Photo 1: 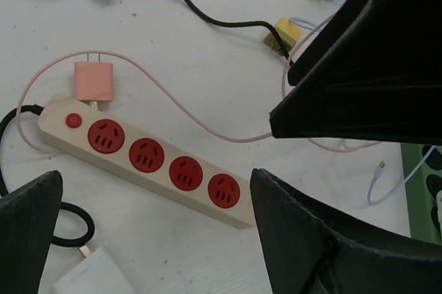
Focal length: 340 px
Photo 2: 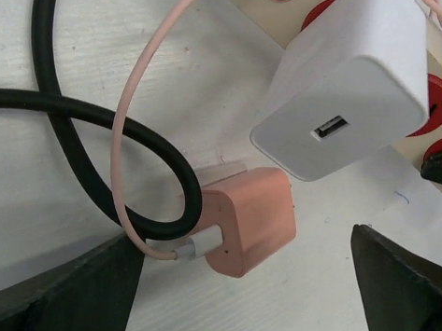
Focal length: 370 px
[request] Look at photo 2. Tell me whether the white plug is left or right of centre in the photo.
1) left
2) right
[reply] 2)
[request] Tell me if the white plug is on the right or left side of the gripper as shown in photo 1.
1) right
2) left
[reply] 2)
